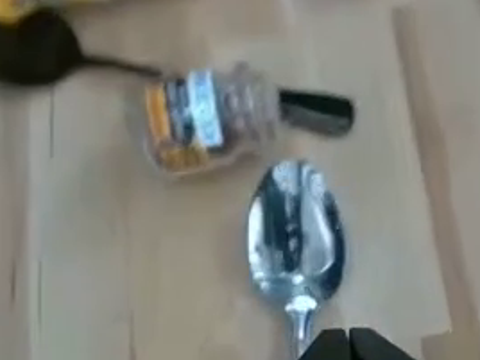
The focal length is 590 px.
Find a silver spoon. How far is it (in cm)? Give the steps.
Location: (298, 249)
Endpoints: (247, 258), (344, 250)
Apparent size = √((344 - 247)² + (258 - 250)²) = 97 px
Physical size ≈ 4.0 cm
Distance from the camera = focal length · physical size / apparent size = 590 · 4.0 / 97 = 24.3 cm
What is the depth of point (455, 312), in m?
0.236
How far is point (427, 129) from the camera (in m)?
0.257
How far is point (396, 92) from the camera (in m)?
0.263
